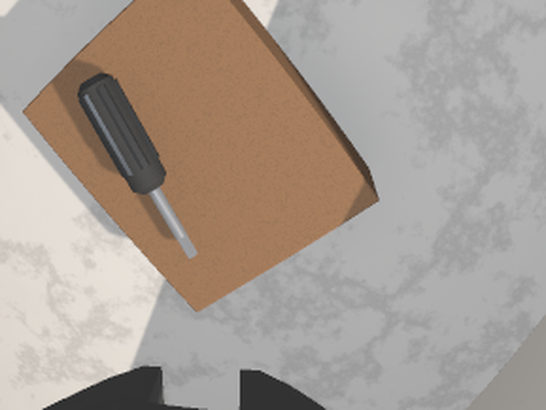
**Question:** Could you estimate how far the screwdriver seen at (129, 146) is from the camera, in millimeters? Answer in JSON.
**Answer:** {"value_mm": 181}

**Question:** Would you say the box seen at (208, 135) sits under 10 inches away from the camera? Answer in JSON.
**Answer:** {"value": true}

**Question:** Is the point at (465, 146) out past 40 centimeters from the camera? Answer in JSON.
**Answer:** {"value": false}

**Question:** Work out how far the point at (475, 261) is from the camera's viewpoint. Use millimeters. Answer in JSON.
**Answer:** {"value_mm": 255}

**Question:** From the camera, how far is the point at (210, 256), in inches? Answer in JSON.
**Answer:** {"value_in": 8.5}

